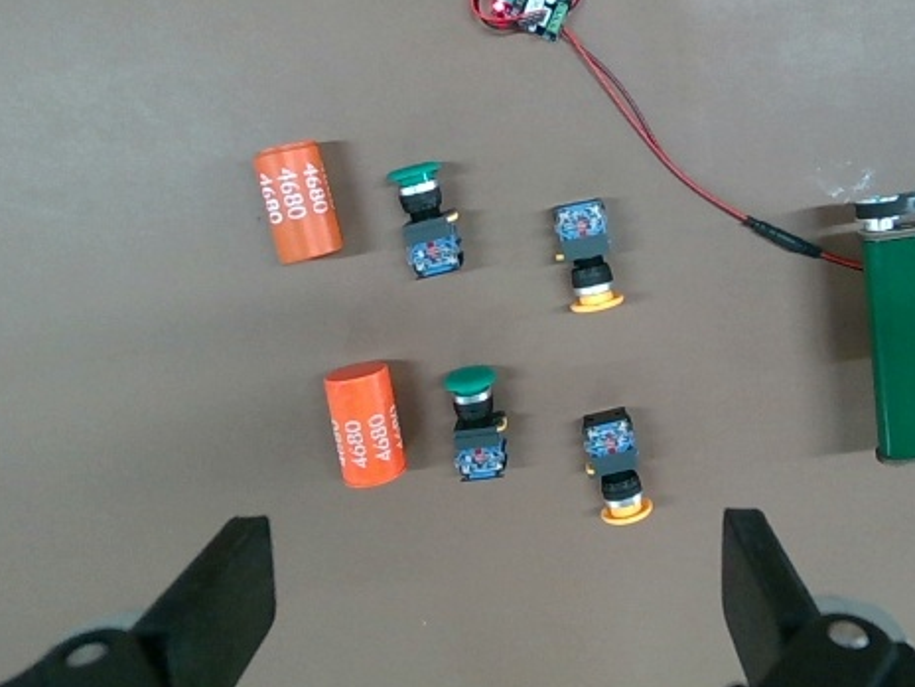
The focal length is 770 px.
Measured at the fingertips, my distance to the green cap seen at (462, 381) is 15 in.
For alignment with the orange cylinder seen at (304, 231), the direction of travel is left.
Looking down the gripper's axis, the fingertips are behind the orange cylinder seen at (304, 231) by 14 in.
